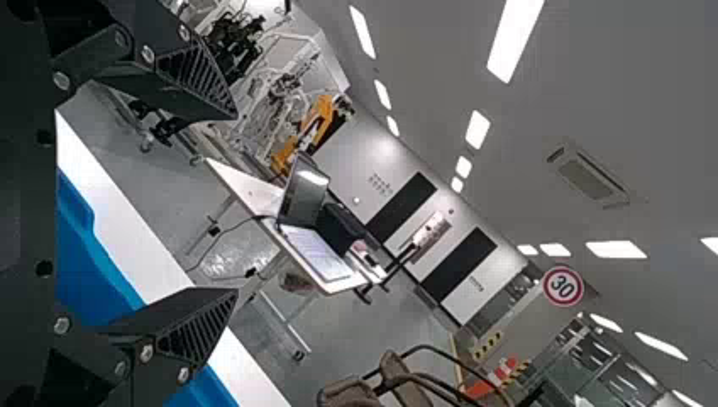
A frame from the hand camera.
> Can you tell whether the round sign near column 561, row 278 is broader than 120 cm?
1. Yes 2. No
2
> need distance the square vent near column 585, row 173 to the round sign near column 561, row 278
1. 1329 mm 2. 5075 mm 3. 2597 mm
1
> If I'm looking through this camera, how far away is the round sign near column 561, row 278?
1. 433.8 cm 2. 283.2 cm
1
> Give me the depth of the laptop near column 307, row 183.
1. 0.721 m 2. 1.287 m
2
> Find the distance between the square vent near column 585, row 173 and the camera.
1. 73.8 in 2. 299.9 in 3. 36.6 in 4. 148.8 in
4
